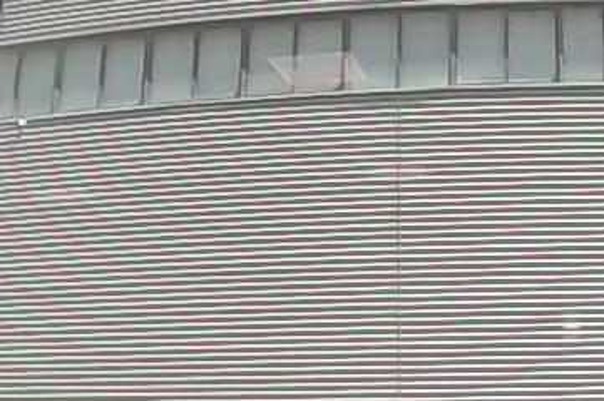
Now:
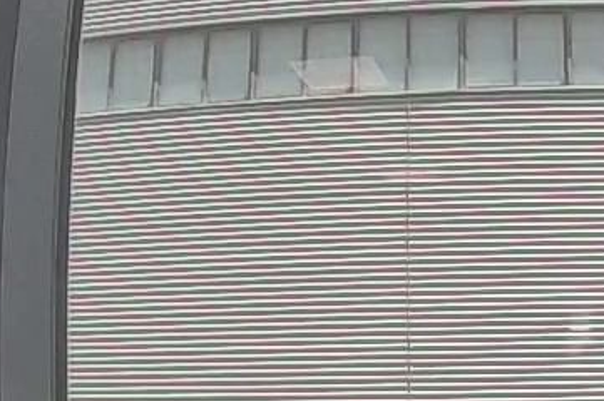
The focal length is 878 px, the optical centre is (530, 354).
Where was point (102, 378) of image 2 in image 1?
[17, 378]
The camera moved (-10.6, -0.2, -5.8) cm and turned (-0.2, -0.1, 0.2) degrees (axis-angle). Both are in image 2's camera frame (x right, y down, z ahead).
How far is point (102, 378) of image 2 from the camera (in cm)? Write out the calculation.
In image 1: (17, 378)
Lens distortion: too large to triangulate
Depth by eye ≈ 120.9 cm
